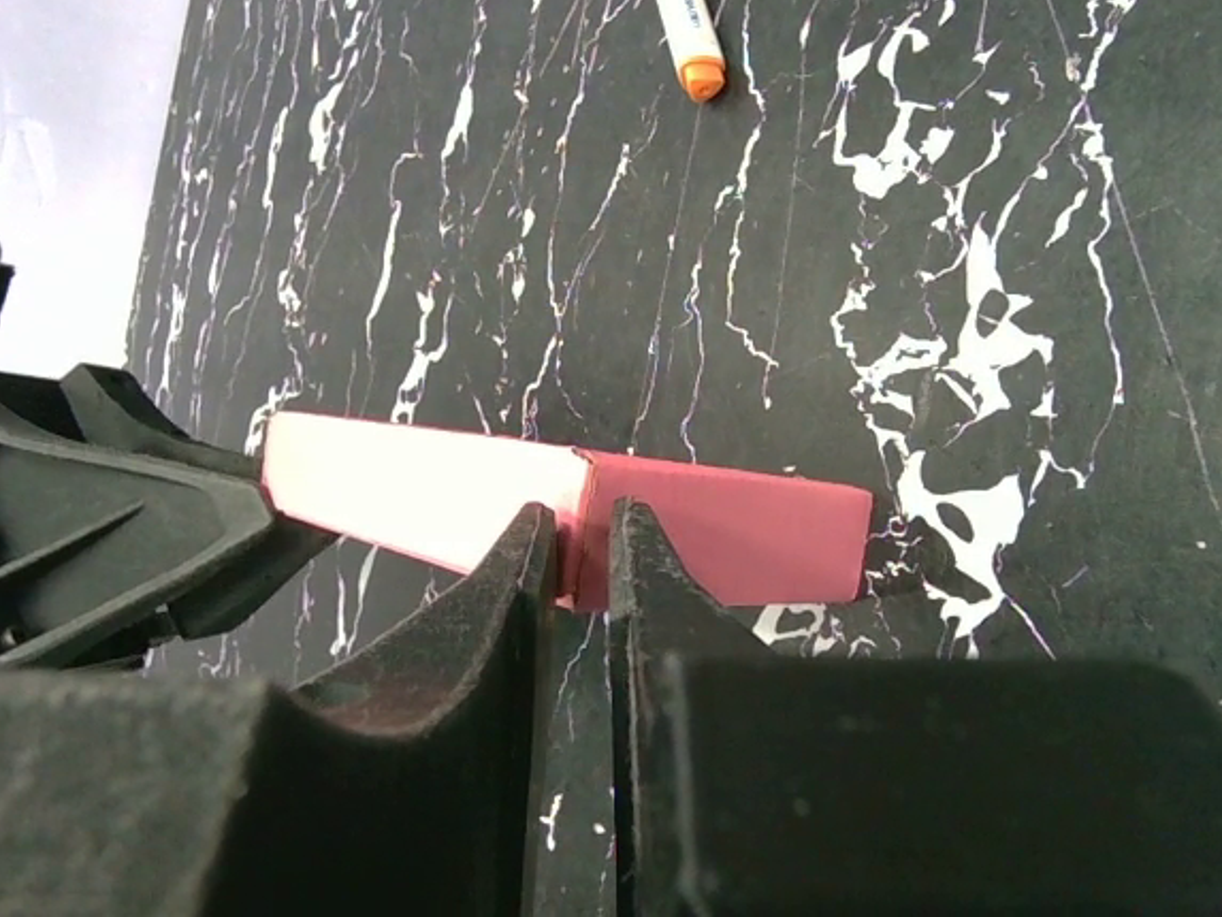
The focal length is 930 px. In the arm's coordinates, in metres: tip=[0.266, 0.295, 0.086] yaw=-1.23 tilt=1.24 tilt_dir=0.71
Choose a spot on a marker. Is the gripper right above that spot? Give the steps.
Marker: pixel (685, 11)
Where the gripper would land: (721, 534)
Gap right in the image ~ -0.037 m
Gap up in the image ~ 0.146 m
Image right, in the arm's axes = (cos(yaw), sin(yaw)) = (cos(-1.23), sin(-1.23)) = (0.334, -0.942)
Image up, in the arm's axes = (-sin(yaw), cos(yaw)) = (0.942, 0.334)
Move = gap right * image right + gap up * image up = -0.037 * (0.334, -0.942) + 0.146 * (0.942, 0.334) = (0.125, 0.084) m
Target = tip + move = (0.266, 0.295) + (0.125, 0.084) = (0.391, 0.379) m
Length of the move = sqrt(0.125**2 + 0.084**2) = 0.151 m
Lined up (within 0.02 m)? 0.151 >= 0.02, so no
